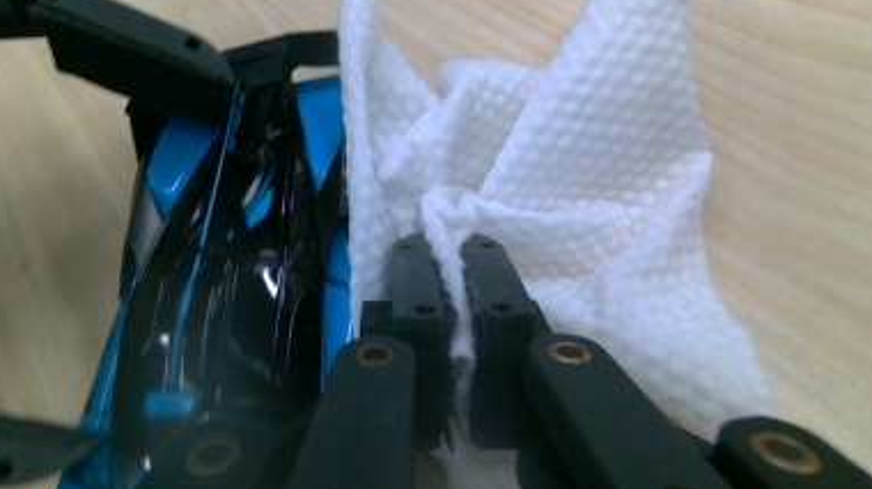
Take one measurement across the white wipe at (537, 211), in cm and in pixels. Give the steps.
True size ≈ 6.6 cm
Opposite edges: (351, 223), (701, 201)
Apparent size = √((701 - 351)² + (223 - 201)²) = 351 px
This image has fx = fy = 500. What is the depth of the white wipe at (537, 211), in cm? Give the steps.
Depth = focal length × true size / apparent size = 500 × 6.6 / 351 = 9.4 cm
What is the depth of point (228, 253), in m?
0.10
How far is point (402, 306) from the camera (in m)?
0.07
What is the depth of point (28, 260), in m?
0.16
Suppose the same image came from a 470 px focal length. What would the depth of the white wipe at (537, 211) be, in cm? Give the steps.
Depth = focal length × true size / apparent size = 470 × 6.6 / 351 = 8.8 cm
